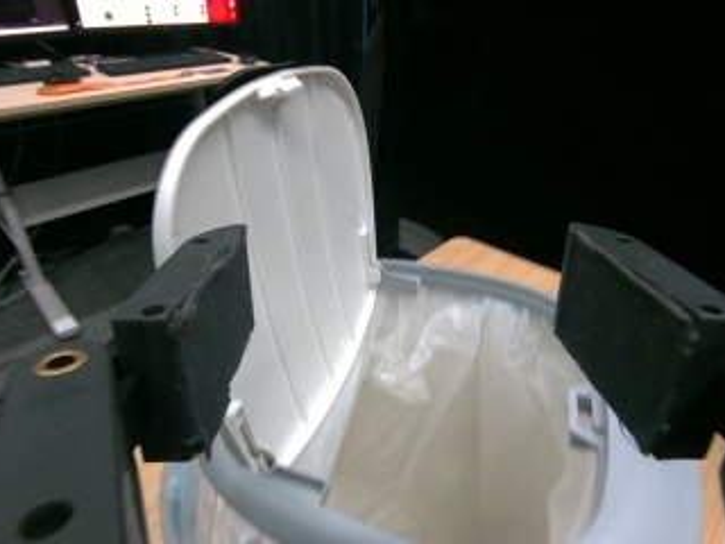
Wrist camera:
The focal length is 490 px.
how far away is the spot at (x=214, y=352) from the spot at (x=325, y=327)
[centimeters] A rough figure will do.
17
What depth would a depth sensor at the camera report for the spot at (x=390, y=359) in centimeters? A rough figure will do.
31
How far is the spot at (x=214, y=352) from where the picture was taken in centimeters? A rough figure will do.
8
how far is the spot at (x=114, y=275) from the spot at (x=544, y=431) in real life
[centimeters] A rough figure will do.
199
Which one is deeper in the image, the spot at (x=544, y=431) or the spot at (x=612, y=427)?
spot at (x=544, y=431)
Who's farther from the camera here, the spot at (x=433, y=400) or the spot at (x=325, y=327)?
spot at (x=433, y=400)
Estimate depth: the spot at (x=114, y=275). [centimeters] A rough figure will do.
195
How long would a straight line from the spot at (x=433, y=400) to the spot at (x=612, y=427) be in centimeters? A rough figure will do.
13
